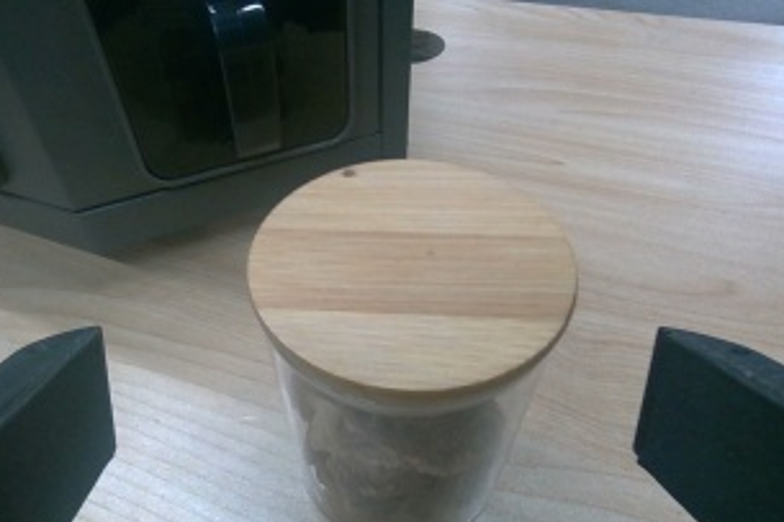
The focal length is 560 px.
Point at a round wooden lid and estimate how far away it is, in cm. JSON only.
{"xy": [412, 268], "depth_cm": 10.4}
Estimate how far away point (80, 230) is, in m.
0.196
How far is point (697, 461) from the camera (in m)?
0.080
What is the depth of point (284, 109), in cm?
18.5
